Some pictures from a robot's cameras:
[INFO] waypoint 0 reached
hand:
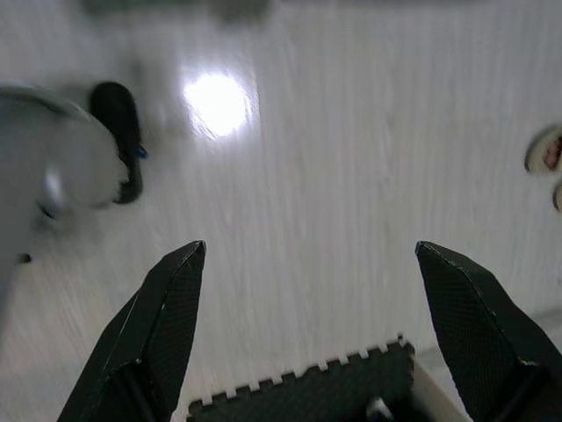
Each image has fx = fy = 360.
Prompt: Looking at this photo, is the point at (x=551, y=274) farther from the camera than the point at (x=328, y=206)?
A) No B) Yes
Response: B

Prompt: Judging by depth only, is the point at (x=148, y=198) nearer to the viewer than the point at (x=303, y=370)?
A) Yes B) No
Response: A

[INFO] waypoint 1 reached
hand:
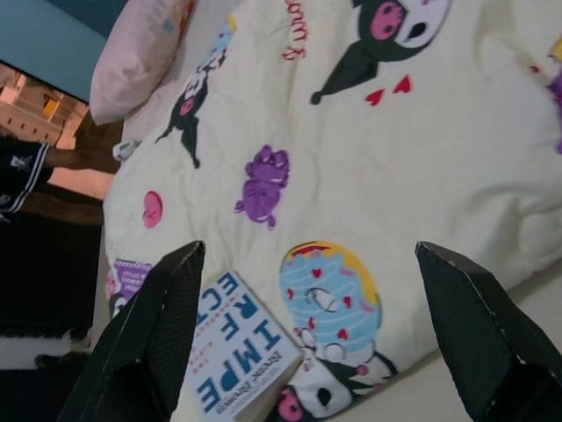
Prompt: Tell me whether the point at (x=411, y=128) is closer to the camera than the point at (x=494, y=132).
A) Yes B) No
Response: B

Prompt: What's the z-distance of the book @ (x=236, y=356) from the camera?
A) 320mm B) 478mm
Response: B

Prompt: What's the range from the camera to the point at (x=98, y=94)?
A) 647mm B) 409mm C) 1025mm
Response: C

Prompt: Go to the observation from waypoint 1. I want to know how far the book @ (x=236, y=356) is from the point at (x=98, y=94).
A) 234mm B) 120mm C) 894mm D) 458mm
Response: C

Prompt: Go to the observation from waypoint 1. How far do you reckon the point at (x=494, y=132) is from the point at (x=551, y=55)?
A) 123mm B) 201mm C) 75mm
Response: C

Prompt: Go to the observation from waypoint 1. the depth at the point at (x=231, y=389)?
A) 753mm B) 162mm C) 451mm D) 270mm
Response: C

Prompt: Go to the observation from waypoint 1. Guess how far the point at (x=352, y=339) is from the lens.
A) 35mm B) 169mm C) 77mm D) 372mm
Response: D

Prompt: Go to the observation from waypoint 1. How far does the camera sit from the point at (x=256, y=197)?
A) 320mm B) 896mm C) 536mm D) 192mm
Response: C

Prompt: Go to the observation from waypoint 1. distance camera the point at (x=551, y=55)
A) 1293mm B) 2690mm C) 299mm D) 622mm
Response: C

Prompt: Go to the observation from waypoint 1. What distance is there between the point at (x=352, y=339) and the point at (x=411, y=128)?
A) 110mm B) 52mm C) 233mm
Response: C

